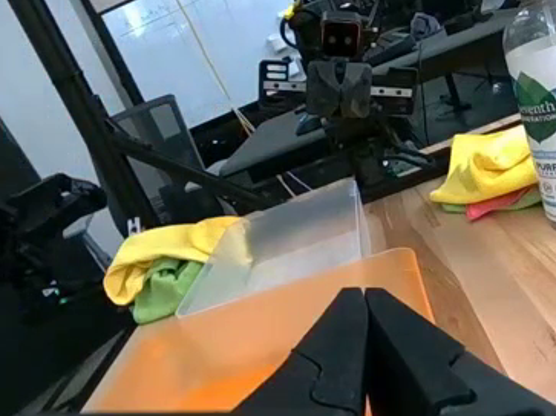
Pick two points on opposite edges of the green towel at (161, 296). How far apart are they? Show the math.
Physical span ≈ 9.3 cm
Opposite edges: (149, 321), (179, 260)
Apparent span = √((179 - 149)² + (321 - 260)²) = 68 px
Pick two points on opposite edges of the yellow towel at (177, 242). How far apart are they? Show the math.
Physical span ≈ 20.2 cm
Opposite edges: (102, 284), (227, 216)
Apparent span = √((227 - 102)² + (284 - 216)²) = 142 px
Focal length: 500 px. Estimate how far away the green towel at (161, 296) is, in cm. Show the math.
Distance = focal length × physical span / apparent span = 500 × 9.3 / 68 = 68.4 cm
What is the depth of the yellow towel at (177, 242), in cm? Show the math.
Distance = focal length × physical span / apparent span = 500 × 20.2 / 142 = 71.1 cm
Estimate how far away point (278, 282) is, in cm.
62.4
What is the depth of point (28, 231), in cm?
79.3
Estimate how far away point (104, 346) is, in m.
0.659
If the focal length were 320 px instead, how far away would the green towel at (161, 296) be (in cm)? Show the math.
Distance = focal length × physical span / apparent span = 320 × 9.3 / 68 = 43.8 cm
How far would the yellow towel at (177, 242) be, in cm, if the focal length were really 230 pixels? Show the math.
Distance = focal length × physical span / apparent span = 230 × 20.2 / 142 = 32.7 cm
